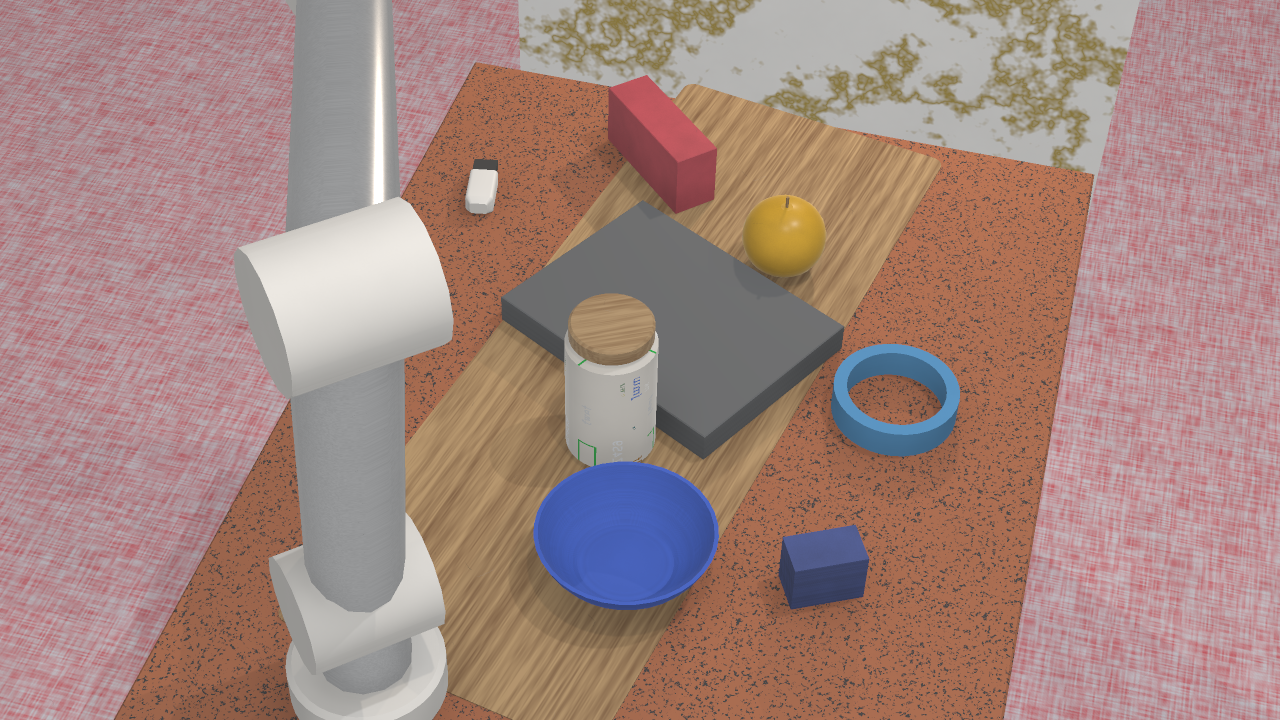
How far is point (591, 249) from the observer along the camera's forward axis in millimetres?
1591

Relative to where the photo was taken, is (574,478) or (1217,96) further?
(1217,96)

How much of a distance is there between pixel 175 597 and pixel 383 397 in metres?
1.295

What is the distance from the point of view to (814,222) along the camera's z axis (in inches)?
62.01

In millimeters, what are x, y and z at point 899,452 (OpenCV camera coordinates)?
(195, 70, 1471)

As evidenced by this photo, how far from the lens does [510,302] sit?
1.545 meters

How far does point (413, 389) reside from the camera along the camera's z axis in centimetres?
151.4

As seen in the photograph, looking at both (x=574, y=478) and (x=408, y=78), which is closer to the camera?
(x=574, y=478)

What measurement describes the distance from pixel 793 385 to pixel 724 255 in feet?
0.444

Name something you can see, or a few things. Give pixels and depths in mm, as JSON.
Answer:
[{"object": "box", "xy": [700, 319], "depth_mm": 1535}]

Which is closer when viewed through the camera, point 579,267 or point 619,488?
point 619,488

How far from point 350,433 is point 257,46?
204.6cm

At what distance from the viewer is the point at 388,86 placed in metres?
1.153

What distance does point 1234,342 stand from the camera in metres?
2.567

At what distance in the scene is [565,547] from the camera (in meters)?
1.390

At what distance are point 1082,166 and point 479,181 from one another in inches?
24.41

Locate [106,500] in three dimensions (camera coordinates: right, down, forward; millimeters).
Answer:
(-639, 168, 2342)

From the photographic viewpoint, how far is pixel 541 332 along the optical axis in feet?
5.036
